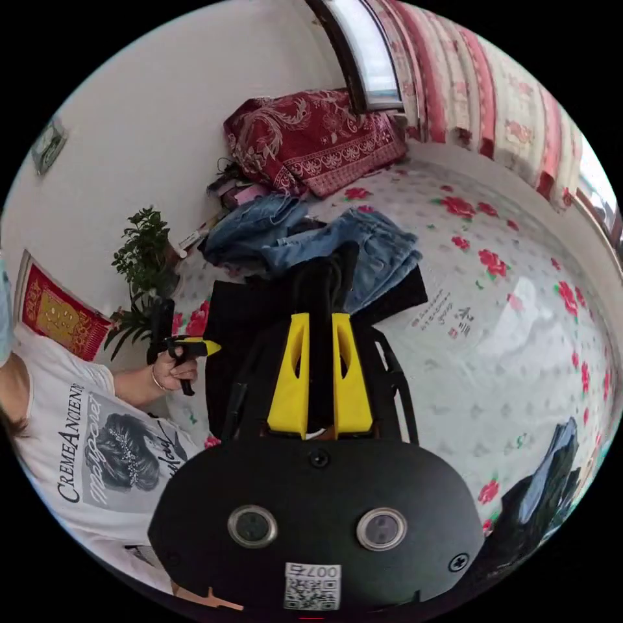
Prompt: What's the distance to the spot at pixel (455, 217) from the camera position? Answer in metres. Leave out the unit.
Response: 0.664

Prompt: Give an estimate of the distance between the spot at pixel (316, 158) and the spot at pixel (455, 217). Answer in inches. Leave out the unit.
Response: 32.7

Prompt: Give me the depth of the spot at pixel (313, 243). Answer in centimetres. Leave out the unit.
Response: 50.9

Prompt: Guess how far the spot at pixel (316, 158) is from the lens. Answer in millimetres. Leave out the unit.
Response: 821

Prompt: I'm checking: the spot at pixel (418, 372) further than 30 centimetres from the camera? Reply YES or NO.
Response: YES

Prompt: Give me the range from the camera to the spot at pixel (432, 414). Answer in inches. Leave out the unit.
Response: 15.4

